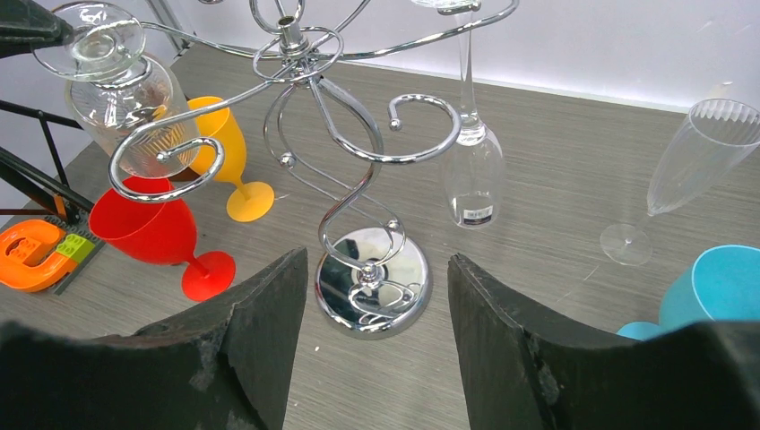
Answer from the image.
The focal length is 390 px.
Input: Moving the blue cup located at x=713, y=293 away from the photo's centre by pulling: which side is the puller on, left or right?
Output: right
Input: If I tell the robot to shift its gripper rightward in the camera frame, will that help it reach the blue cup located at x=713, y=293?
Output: yes
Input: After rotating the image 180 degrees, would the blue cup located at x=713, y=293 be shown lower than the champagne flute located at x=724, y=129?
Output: no
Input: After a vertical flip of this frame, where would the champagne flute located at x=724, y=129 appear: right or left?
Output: right
